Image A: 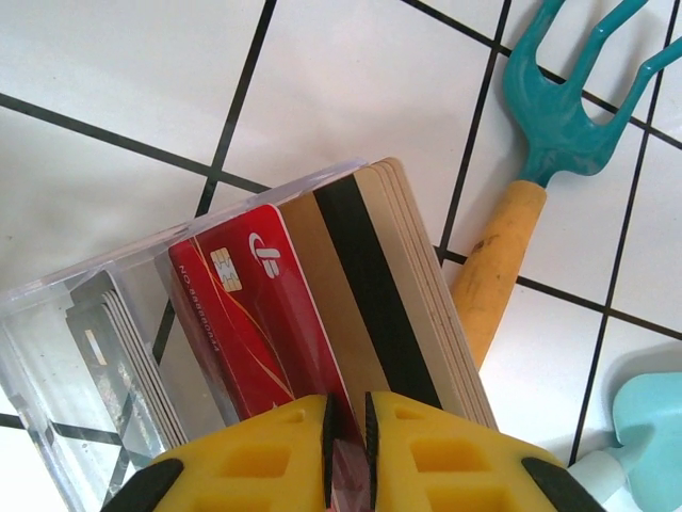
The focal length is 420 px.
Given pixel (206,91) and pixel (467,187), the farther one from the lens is pixel (467,187).
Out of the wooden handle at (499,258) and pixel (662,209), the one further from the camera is pixel (662,209).
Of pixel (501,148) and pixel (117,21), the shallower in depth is pixel (117,21).
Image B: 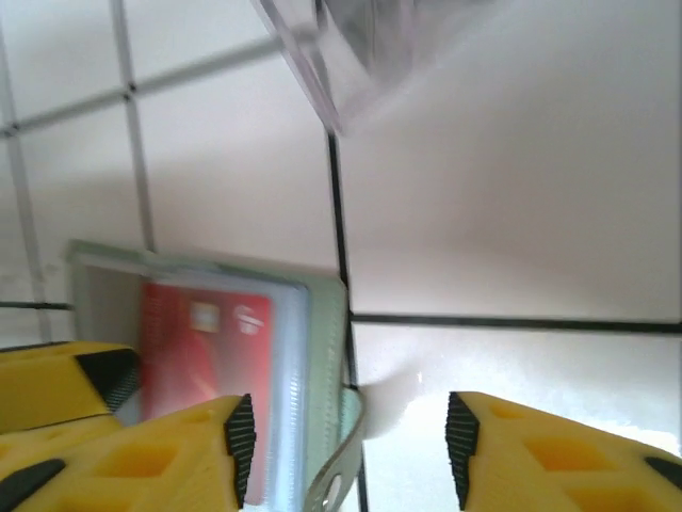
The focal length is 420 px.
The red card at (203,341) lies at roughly 0.175 m from the camera.
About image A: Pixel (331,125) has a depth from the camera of 0.170 m.
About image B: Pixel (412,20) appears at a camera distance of 0.128 m.
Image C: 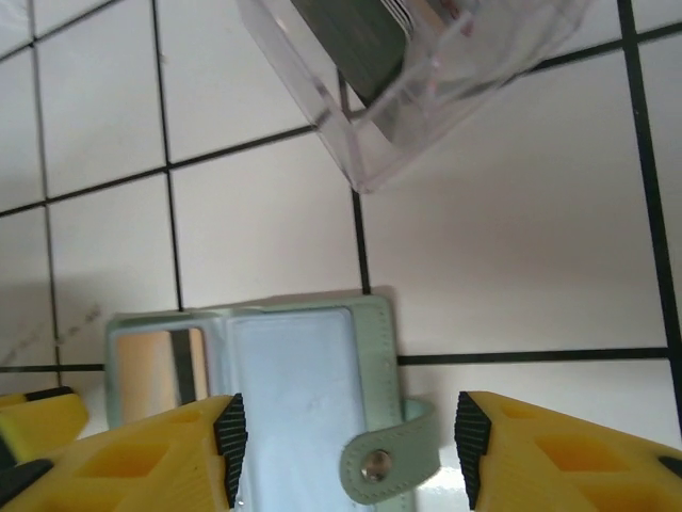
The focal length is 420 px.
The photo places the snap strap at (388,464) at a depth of 0.133 m.
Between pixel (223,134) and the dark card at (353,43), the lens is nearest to the dark card at (353,43).
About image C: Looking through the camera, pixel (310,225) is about 0.181 m away.
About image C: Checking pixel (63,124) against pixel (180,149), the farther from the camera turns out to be pixel (63,124).
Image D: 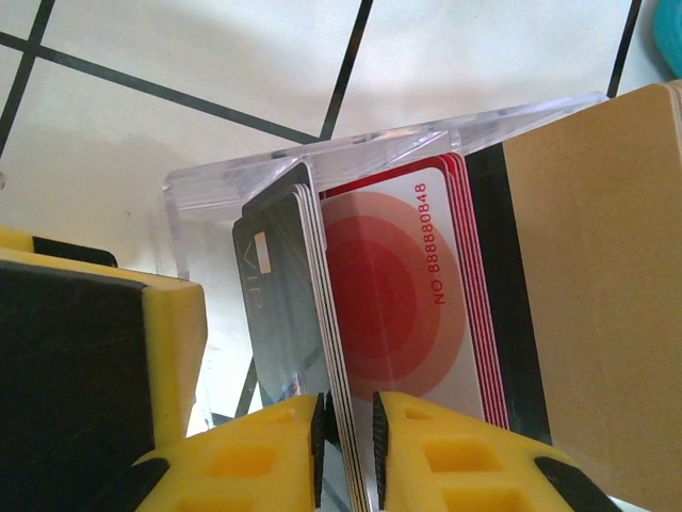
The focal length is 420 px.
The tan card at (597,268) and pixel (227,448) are 0.082 m apart.
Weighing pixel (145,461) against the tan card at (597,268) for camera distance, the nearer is pixel (145,461).
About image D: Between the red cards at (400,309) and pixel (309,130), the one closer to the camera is the red cards at (400,309).
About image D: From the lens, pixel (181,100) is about 0.142 m away.
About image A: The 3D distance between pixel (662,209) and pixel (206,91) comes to 0.238 m.
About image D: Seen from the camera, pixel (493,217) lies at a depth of 0.108 m.
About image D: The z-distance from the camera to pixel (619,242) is 0.086 m.
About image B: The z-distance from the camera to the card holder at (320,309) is 0.153 m.
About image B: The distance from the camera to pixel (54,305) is 0.236 m.
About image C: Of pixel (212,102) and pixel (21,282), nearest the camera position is pixel (212,102).
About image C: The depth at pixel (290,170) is 0.185 m.
